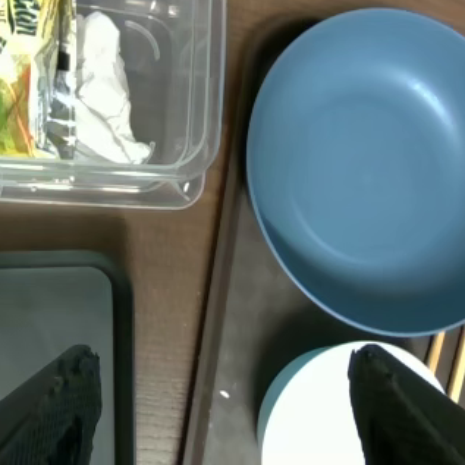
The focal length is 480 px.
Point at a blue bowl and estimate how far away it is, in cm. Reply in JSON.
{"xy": [396, 173], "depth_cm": 33.9}
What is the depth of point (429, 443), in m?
0.061
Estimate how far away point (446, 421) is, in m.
0.064
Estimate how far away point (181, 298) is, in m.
0.299
